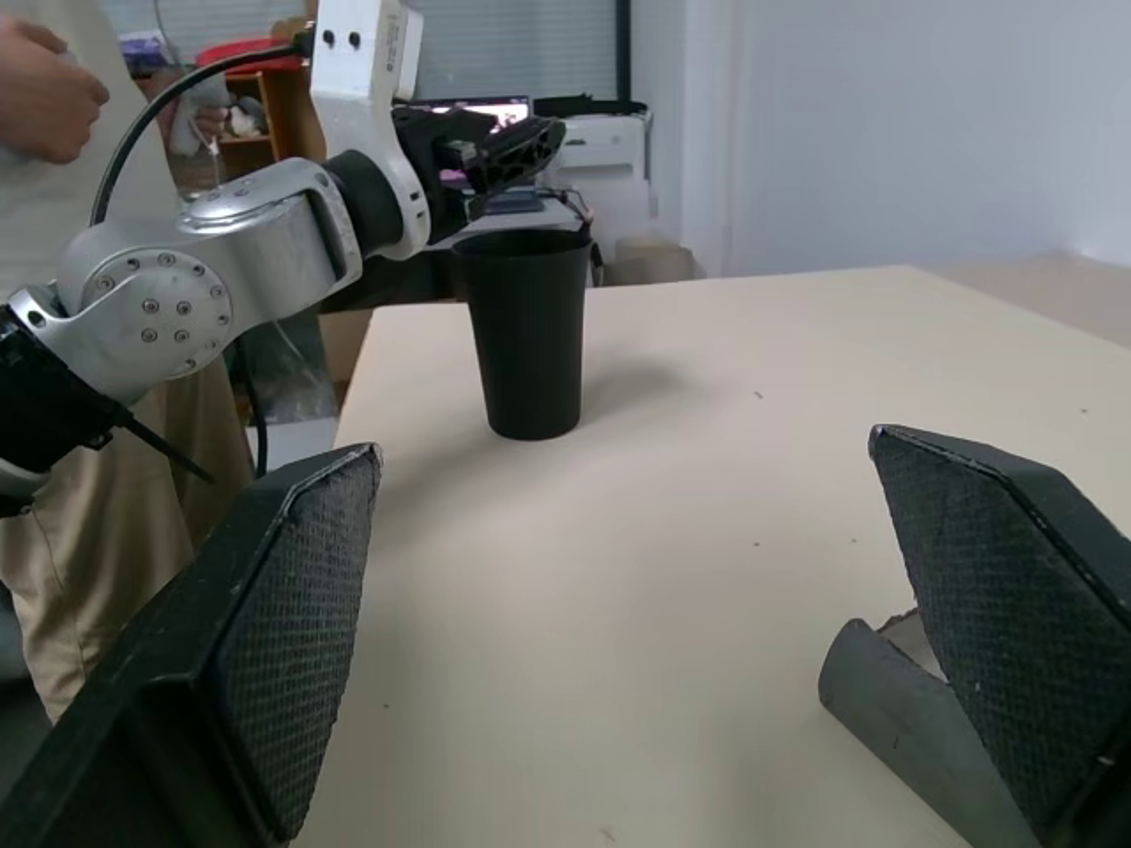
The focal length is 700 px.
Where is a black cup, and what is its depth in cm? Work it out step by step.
Location: (520, 343)
Edges: (474, 334), (582, 334)
Apparent size = 582 - 474 = 108 px
Actual size ≈ 6.2 cm
Depth = focal length · actual size / apparent size = 700 · 6.2 / 108 = 40.2 cm
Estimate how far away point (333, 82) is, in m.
0.29
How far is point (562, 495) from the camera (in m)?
0.37
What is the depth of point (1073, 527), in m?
0.07
